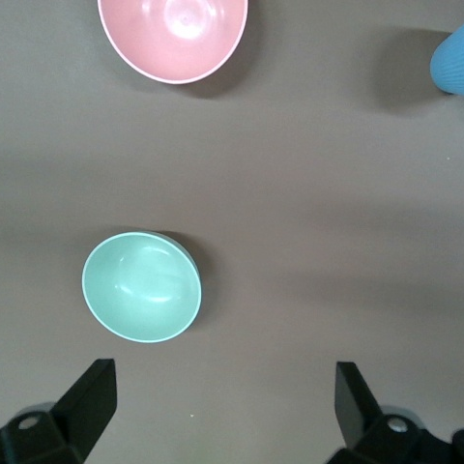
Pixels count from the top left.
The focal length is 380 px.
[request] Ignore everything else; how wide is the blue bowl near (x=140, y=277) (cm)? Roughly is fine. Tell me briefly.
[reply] About 13 centimeters across.
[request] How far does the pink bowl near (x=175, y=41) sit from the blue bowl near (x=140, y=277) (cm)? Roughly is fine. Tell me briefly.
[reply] Around 27 centimeters.
